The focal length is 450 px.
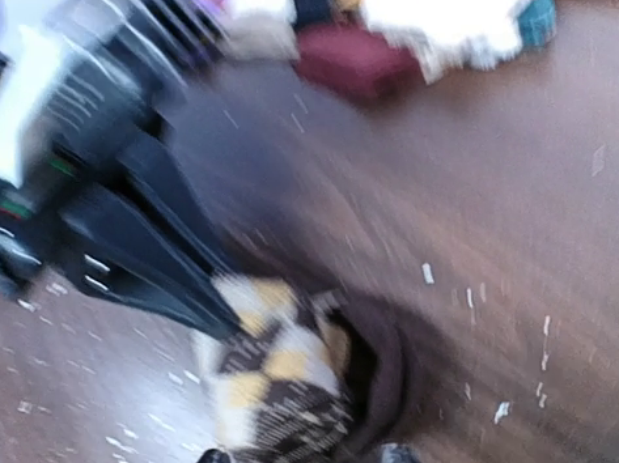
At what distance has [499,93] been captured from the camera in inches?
8.51

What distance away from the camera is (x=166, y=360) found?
0.214 metres

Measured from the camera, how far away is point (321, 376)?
14.3cm

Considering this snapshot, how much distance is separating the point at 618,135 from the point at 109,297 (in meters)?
0.252

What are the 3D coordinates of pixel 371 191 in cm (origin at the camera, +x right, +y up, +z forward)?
(3.0, 2.0, 21.7)

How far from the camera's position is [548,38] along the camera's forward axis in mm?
221

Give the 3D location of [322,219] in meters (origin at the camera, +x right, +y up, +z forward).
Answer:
(0.006, 0.006, 0.220)

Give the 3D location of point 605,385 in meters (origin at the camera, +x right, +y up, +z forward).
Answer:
(0.117, -0.061, 0.142)

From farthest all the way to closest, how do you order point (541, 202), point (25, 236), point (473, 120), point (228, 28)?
point (228, 28), point (473, 120), point (541, 202), point (25, 236)

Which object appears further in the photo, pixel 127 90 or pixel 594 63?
pixel 594 63

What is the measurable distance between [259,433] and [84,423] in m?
0.146

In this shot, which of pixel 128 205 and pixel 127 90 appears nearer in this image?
pixel 127 90

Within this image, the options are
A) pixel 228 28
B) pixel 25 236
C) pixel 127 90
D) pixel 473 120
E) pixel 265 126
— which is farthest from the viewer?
pixel 228 28

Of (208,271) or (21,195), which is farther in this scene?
(208,271)

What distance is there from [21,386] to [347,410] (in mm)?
231

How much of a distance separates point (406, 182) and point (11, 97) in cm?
17.2

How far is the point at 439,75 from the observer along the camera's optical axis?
0.769 feet

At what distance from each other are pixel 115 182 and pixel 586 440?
204mm

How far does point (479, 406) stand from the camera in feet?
0.517

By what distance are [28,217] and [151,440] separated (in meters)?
0.130

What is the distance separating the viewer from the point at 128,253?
14.4 centimetres

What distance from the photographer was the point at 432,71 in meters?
0.231

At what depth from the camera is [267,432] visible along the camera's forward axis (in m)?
0.130
